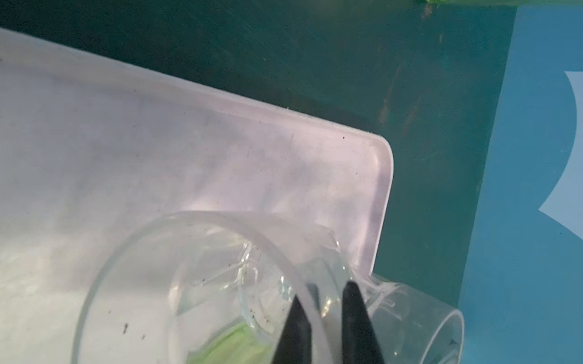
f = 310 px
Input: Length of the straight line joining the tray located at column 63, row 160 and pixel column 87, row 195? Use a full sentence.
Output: The segment joining the tray located at column 63, row 160 and pixel column 87, row 195 has a length of 1.5 cm.
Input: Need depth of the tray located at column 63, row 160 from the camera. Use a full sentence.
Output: The estimated depth of the tray located at column 63, row 160 from the camera is 12.0 cm.
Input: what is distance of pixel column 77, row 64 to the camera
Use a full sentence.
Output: In camera coordinates, pixel column 77, row 64 has a depth of 11.1 cm.
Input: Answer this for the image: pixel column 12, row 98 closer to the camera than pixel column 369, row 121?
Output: Yes
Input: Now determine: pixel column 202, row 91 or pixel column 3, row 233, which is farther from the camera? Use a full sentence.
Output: Looking at pixel column 202, row 91 and pixel column 3, row 233, the one further back is pixel column 202, row 91.
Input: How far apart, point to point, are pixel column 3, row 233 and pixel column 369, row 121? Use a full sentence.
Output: Pixel column 3, row 233 and pixel column 369, row 121 are 21.0 cm apart.
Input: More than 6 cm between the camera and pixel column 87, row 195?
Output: Yes
